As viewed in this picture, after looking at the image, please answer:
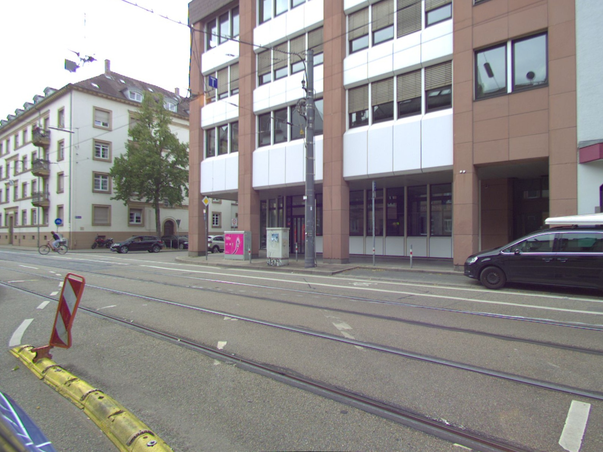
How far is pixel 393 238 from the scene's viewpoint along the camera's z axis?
1947cm

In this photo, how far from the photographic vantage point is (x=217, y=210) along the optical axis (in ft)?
164

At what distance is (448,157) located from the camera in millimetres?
13854

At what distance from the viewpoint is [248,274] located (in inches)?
572

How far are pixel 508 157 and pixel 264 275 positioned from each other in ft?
31.0

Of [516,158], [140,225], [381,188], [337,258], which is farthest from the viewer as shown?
[140,225]

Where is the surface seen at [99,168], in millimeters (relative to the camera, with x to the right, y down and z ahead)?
(-20116, -5573, 38051)

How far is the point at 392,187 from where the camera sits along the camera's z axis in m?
19.4

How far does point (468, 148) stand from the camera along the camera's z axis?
13282 mm

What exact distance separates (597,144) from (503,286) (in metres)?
4.88

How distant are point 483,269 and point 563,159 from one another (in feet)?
14.1

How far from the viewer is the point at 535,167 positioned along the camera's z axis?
13.5 meters

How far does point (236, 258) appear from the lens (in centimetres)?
2023

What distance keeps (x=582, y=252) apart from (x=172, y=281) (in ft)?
37.8

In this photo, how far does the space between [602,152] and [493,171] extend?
4.17 metres

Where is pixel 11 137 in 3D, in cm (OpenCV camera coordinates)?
(-3774, -1118, 4990)

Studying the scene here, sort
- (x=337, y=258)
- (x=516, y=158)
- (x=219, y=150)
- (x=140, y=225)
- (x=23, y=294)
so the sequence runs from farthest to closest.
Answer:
(x=140, y=225)
(x=219, y=150)
(x=337, y=258)
(x=516, y=158)
(x=23, y=294)

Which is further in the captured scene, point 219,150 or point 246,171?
point 219,150

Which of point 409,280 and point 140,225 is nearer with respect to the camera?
point 409,280

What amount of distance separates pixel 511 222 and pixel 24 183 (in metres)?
51.5

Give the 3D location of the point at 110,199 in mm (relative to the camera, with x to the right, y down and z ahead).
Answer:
(-17795, -2431, 35659)

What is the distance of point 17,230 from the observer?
4708 centimetres

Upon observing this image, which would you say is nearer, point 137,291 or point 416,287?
point 137,291
